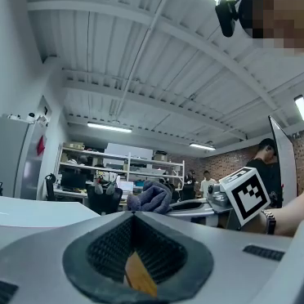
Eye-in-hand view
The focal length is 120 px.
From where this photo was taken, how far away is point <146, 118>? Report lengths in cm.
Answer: 343.3 cm
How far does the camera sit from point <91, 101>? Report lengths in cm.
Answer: 257.9 cm
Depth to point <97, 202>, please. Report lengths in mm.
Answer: 1561 mm
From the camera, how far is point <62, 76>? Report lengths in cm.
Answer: 165.6 cm
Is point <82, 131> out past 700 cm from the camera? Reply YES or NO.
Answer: NO
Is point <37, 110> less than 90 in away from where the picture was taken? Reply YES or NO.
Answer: YES
